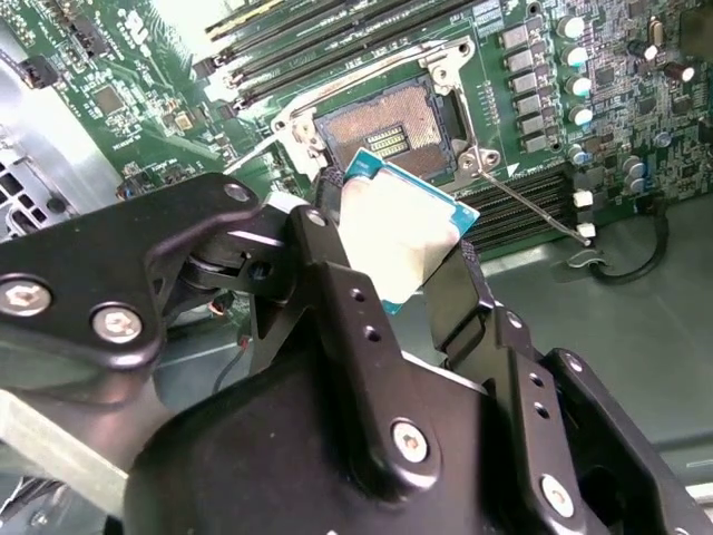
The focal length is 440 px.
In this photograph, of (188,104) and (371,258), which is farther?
(188,104)

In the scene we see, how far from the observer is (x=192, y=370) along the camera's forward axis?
303 millimetres

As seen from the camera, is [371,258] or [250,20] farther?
[250,20]

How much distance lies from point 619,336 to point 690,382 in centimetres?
3.3

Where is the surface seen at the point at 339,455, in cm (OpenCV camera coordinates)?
(-0.2, 2.8, 6.4)

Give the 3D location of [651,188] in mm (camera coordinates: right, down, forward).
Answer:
(160, -41, 235)

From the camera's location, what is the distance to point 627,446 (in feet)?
0.303

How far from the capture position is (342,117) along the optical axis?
21.6cm

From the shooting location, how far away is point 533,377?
0.315 ft

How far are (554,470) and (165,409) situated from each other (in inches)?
2.50

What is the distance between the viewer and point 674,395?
171mm

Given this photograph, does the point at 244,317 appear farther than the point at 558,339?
Yes

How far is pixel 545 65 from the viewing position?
7.86 inches

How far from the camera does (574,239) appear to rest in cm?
25.3

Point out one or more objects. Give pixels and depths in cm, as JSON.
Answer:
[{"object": "cpu", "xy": [392, 229], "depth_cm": 14.4}, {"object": "thin locking lever", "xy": [536, 208], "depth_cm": 24.0}]

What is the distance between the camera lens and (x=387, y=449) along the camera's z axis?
0.060 metres

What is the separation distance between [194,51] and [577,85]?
0.580 feet

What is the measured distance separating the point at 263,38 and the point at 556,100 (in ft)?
0.459
